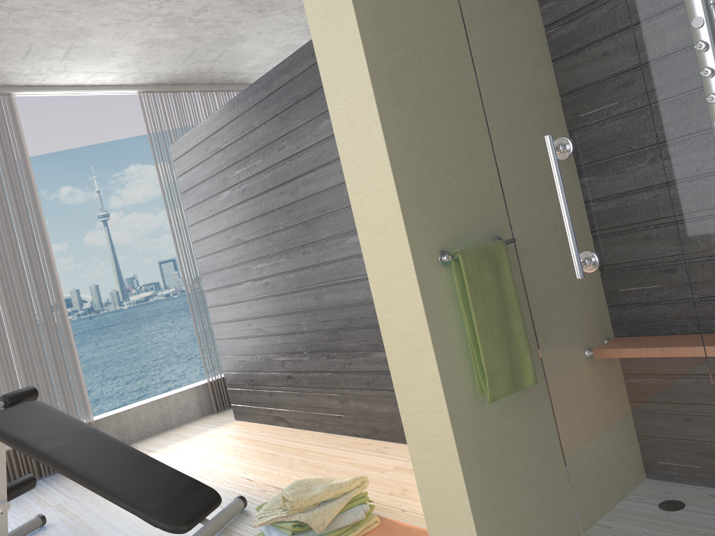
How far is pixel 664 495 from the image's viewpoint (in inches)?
49.5

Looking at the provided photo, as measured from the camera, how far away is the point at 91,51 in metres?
4.18

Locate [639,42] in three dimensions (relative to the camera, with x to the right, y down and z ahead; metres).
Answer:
(0.51, -0.41, 1.12)

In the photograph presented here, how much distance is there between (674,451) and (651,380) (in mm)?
144

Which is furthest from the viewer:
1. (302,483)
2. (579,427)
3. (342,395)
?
(342,395)

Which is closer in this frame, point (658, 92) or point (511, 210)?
point (658, 92)

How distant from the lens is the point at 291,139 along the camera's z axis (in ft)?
11.4

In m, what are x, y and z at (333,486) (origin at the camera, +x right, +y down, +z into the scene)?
(-0.09, 0.82, 2.31)

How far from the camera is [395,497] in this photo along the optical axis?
8.41ft

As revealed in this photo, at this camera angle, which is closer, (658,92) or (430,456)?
(658,92)

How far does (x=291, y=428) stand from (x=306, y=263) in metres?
1.20

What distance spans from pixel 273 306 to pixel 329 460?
1.13 m

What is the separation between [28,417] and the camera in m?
2.90

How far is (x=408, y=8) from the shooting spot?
176 cm

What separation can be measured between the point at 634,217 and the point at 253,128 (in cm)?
290

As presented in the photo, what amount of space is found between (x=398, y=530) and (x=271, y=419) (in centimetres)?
216

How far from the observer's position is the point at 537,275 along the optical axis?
139 cm

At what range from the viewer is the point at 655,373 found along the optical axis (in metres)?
1.22

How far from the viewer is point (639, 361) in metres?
1.24

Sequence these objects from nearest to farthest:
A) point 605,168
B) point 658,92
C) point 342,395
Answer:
point 658,92 → point 605,168 → point 342,395

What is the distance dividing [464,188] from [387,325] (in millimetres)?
459

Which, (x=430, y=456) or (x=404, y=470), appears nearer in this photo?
(x=430, y=456)

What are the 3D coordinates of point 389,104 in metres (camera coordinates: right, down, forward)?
(0.09, -0.44, 1.67)
